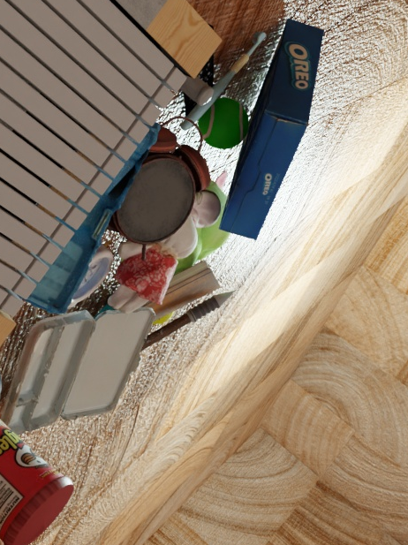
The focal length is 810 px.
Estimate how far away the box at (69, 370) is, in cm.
107.1
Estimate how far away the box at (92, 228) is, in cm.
78.2
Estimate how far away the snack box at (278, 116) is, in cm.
105.6
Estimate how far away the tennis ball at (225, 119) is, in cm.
103.3
